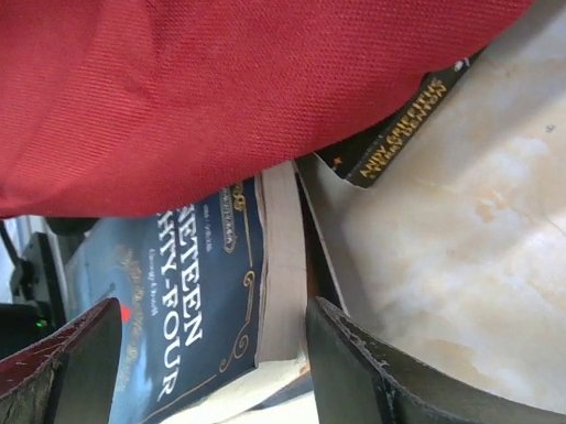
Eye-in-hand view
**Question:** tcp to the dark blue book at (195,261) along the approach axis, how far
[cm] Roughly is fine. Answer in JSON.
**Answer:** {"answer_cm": 4}

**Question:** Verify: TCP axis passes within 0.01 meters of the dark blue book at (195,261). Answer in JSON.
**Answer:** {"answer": false}

